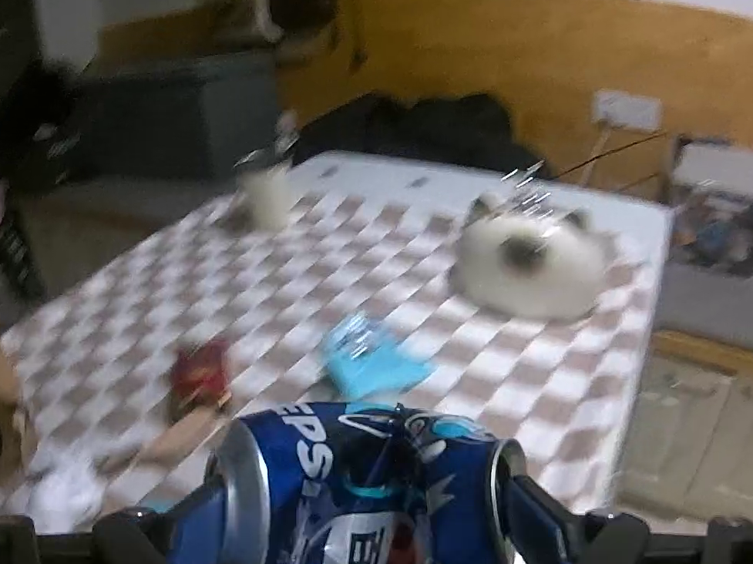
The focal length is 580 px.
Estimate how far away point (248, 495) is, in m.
0.11
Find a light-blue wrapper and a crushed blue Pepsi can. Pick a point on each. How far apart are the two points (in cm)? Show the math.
Light-blue wrapper: pixel (371, 357), depth ≈ 50.4 cm
Crushed blue Pepsi can: pixel (364, 519), depth ≈ 11.8 cm
Offset in the image plane ≈ 2.6 cm
Depth offset = 50.4 - 11.8 = 38.6 cm
Distance = sqrt(offset in the image plane^2 + depth offset^2) = sqrt(2.6^2 + 38.6^2) = 38.7 cm
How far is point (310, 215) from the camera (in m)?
0.86
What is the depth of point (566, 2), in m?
1.23
